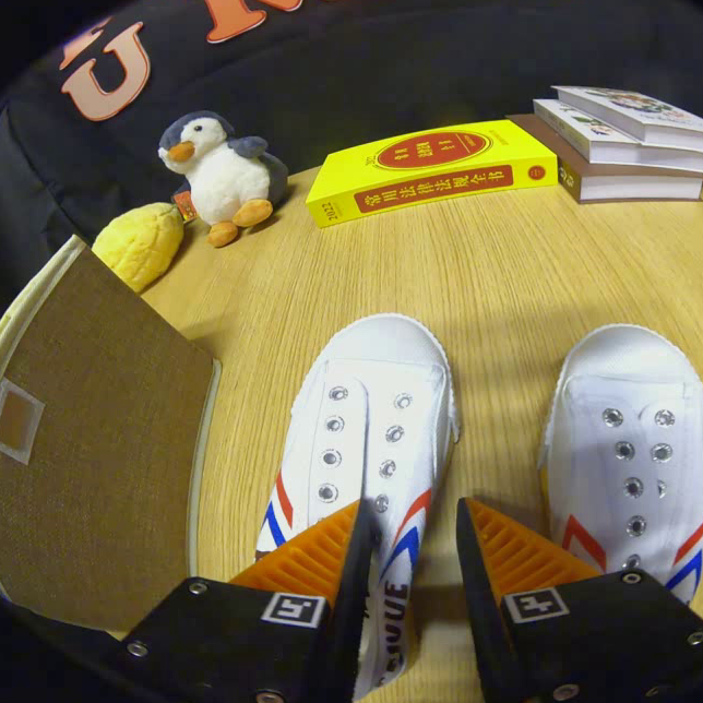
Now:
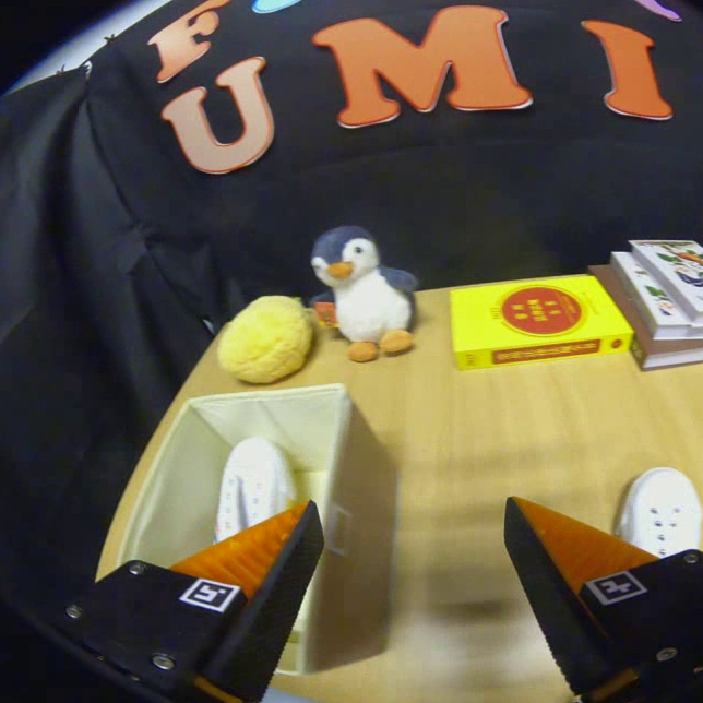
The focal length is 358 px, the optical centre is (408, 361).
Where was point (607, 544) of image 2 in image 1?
on the gripper
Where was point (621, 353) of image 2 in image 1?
[547, 185]
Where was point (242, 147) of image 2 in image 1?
[125, 89]
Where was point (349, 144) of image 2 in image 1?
[219, 55]
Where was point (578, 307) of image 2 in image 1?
[480, 141]
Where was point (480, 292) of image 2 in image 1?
[360, 148]
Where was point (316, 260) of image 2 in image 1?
[160, 151]
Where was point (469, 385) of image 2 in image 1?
[330, 243]
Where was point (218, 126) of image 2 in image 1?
[105, 81]
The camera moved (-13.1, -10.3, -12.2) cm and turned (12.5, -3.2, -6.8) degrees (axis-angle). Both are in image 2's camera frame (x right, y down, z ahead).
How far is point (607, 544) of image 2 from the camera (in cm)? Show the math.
In image 1: it moves with the camera, so can't triangulate
Depth by eye ≈ 9.1 cm
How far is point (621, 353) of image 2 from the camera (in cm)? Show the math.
In image 1: (547, 185)
Lens distortion: too large to triangulate
Depth by eye ≈ 46.9 cm
